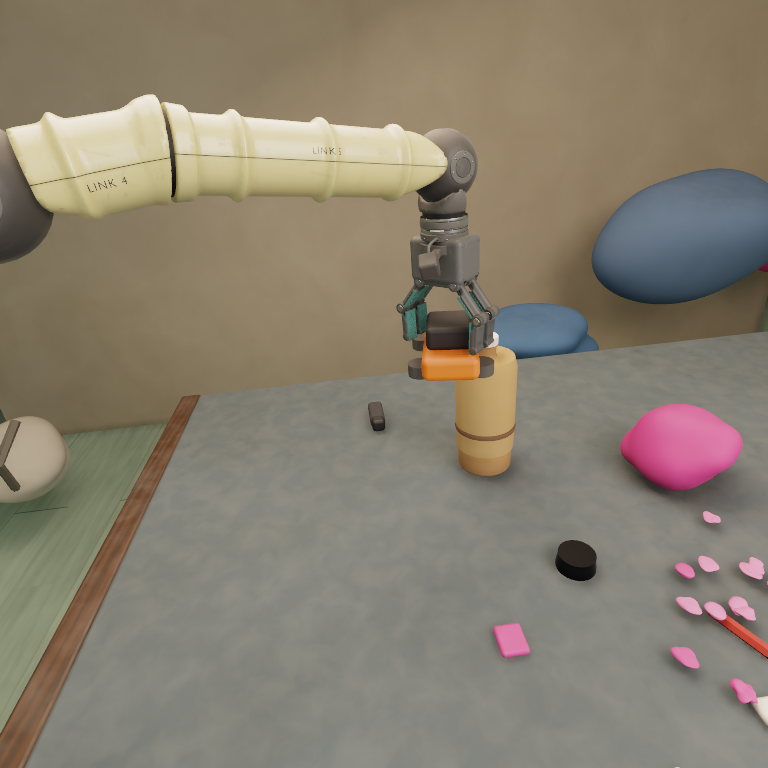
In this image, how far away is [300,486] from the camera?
3.319 feet

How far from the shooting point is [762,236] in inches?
75.21

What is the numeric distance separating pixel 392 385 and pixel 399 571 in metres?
0.654

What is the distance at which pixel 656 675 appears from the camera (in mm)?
622

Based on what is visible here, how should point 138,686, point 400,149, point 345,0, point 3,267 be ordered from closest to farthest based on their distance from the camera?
point 400,149
point 138,686
point 345,0
point 3,267

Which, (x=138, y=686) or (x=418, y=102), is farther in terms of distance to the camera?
(x=418, y=102)

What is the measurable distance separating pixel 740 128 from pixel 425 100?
1.540m

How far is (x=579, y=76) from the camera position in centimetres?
225.1

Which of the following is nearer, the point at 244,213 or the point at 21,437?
the point at 21,437

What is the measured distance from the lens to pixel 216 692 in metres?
0.643

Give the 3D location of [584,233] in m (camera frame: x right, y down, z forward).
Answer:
(1.018, -0.764, 2.565)

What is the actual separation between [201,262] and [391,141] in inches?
82.27

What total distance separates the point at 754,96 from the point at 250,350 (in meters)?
2.716

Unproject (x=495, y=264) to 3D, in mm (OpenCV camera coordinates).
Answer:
(571, -611, 2585)

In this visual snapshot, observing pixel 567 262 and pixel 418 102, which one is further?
pixel 567 262

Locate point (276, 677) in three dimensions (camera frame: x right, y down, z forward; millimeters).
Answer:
(-139, 381, 655)

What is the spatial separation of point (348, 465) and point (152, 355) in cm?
192.5

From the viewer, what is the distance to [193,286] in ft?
8.101

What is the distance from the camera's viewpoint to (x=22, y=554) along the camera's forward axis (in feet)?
6.336

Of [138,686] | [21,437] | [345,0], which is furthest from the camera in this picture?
[345,0]

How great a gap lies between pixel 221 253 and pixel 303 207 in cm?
45.1

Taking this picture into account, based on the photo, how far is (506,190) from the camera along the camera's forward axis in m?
2.431

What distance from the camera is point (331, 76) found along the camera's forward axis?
2.148 metres
